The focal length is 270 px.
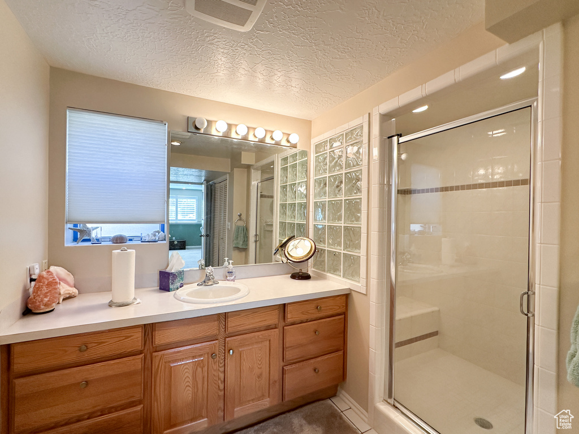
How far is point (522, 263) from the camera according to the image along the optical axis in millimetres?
2068

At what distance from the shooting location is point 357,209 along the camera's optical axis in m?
2.04

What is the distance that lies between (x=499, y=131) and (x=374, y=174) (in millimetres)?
1195

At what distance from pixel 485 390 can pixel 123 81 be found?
3454mm

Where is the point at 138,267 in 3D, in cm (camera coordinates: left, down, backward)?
(108, 36, -194)

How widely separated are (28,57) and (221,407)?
224cm

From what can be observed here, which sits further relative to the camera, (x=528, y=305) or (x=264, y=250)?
(x=264, y=250)

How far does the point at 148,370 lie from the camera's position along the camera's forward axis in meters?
1.47

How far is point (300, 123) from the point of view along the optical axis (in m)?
2.59

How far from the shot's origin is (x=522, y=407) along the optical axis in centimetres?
182

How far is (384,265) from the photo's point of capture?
1.88 metres

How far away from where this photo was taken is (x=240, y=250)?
2.32 meters

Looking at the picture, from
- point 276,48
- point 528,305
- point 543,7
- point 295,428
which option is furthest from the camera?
point 295,428

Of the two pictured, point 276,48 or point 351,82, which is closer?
point 276,48

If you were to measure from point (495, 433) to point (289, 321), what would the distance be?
145cm

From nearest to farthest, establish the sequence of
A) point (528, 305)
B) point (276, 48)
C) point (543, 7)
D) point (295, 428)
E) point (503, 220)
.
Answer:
point (543, 7)
point (528, 305)
point (276, 48)
point (295, 428)
point (503, 220)

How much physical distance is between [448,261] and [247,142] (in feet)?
6.77

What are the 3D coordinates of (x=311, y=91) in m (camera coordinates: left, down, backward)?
(-0.17, -0.93, -2.01)

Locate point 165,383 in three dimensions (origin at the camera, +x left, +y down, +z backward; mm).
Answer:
(688, 927, -1505)

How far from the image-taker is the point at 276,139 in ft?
7.98

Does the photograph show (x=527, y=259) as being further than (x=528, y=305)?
Yes

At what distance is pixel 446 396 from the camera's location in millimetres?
1983

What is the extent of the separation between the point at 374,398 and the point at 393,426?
0.18 meters
